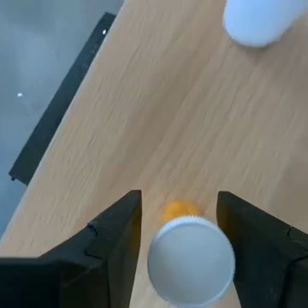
> how far from the white cap near [189, 256] are the gripper tips right now
3.3 centimeters
